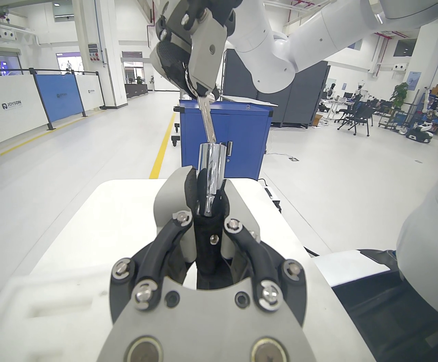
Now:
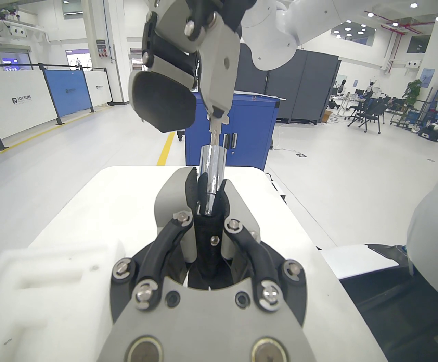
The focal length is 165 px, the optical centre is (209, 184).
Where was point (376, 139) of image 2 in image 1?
[365, 141]
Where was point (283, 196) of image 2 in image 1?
[277, 202]
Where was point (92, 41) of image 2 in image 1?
[83, 45]
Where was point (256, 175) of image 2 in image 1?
[250, 185]
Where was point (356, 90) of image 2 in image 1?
[345, 93]
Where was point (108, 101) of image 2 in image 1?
[100, 106]
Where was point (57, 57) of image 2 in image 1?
[47, 60]
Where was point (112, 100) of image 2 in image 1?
[104, 104]
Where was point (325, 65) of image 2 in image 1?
[315, 71]
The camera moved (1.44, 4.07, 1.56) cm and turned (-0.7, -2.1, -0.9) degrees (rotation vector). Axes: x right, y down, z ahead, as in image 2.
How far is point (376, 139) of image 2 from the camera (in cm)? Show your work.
Same point in image 1: (365, 141)
Lens distortion: too large to triangulate
Depth ≈ 342.6 cm
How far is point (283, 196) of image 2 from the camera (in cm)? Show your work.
Same point in image 1: (277, 202)
Lens distortion: small
With the camera's turn undone = (277, 202) rotated by (0.7, 2.1, 0.9) degrees = (284, 201)
Shift in y = 201 − 196 = 5 px, too small to triangulate
Depth ≈ 145.1 cm
